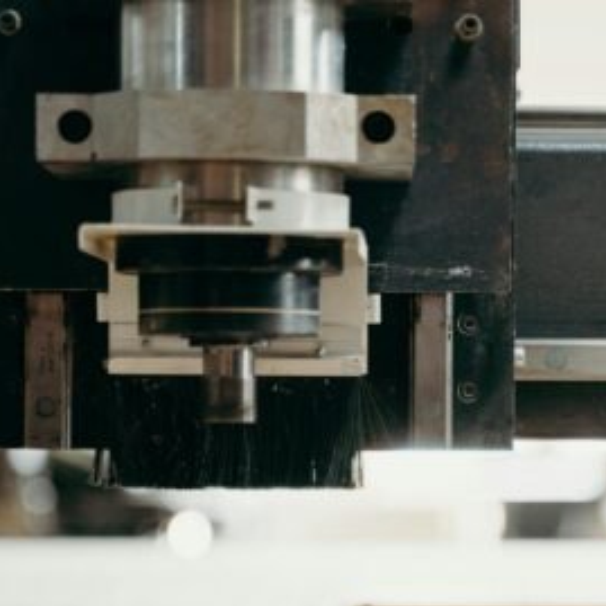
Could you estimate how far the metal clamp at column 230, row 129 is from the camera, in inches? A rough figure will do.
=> 39 inches
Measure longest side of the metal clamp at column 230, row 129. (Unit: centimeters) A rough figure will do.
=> 14 centimeters
